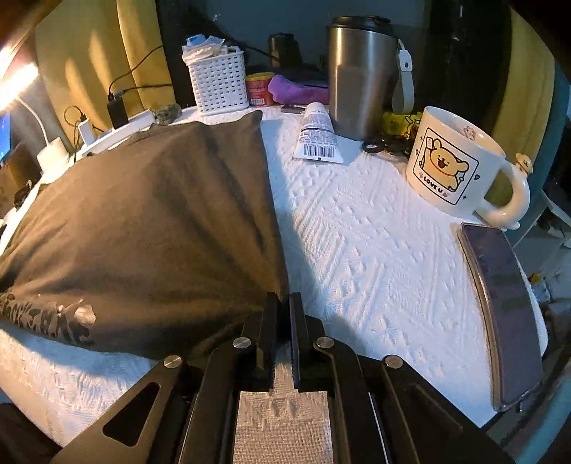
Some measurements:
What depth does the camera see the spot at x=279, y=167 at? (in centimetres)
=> Depth: 21.2 cm.
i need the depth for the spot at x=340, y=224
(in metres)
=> About 0.164 m from the camera.
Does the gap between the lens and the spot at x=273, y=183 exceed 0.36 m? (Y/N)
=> N
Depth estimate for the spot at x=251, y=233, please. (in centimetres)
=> I'd say 14.9 cm.
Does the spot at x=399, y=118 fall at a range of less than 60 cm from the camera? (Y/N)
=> Y
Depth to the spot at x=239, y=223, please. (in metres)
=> About 0.155 m.
